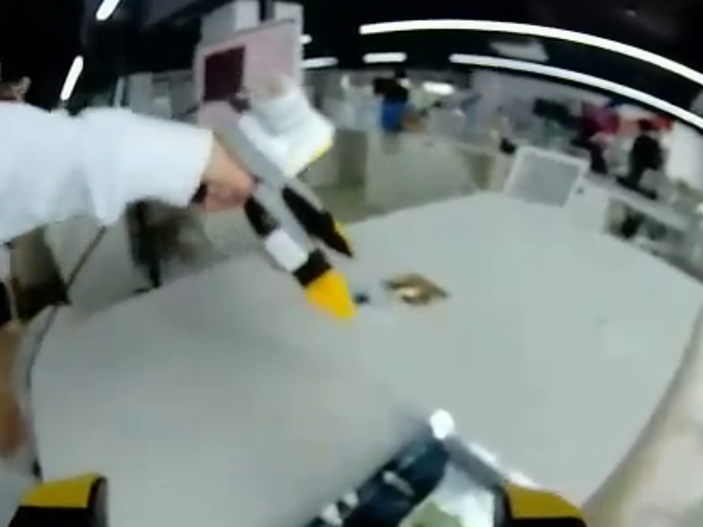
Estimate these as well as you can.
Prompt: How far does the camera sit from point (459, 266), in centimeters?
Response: 52.3cm

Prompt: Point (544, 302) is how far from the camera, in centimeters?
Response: 44.5cm

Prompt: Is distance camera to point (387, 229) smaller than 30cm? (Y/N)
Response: N

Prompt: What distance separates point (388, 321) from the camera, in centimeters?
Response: 38.1cm

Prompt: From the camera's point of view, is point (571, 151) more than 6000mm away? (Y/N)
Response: N

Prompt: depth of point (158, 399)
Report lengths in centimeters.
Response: 25.3cm

